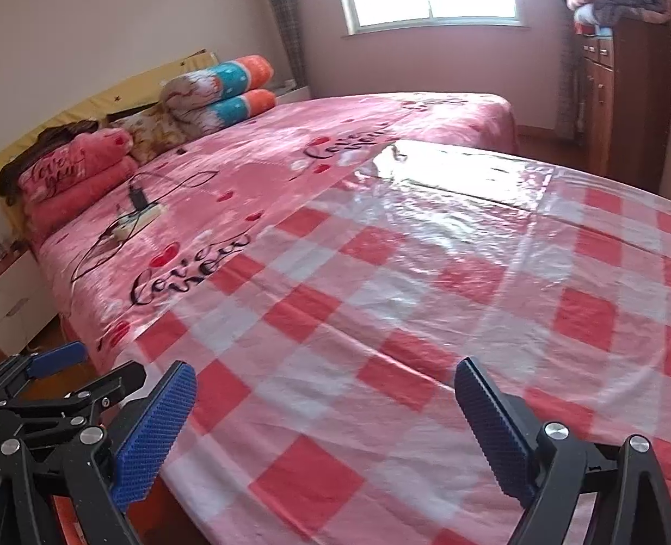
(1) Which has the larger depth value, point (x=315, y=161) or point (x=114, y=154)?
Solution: Point (x=114, y=154) is farther.
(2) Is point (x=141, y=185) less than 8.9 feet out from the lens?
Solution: yes
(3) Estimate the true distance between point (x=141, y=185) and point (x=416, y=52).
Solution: ~7.2 feet
